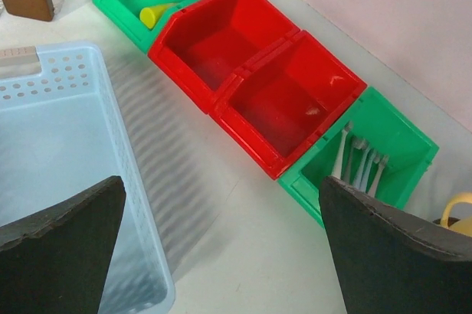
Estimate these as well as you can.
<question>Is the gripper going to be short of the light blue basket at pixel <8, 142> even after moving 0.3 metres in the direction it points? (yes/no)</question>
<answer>No.</answer>
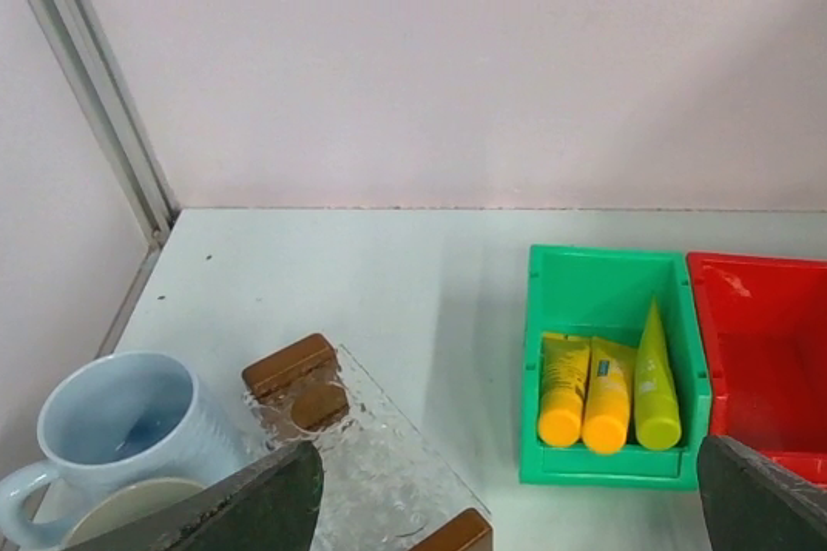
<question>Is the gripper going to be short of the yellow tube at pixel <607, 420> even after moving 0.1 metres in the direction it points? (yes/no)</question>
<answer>Yes.</answer>
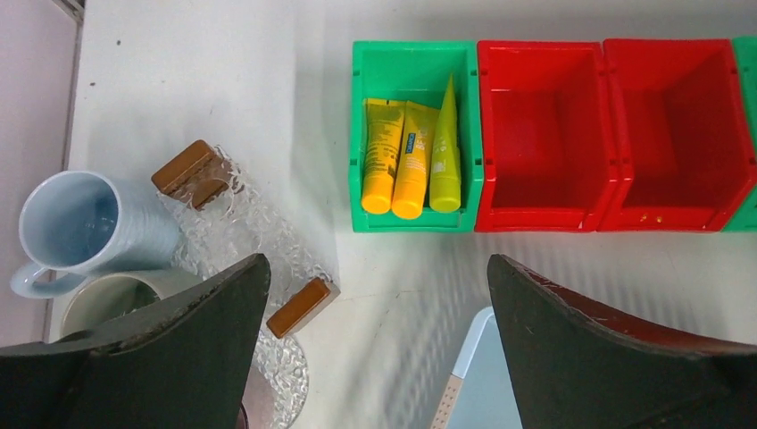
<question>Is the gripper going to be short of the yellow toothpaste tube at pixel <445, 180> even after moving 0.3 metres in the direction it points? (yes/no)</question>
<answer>No.</answer>
